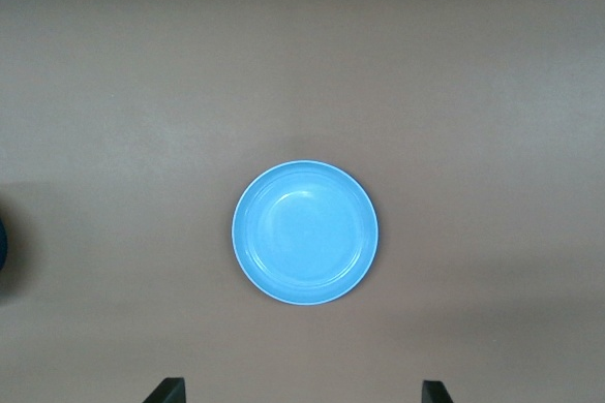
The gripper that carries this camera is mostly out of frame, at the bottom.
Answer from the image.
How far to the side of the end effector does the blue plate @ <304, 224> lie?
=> left: 26 mm
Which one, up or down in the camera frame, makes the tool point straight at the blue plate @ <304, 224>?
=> up
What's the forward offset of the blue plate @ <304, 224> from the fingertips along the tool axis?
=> 405 mm
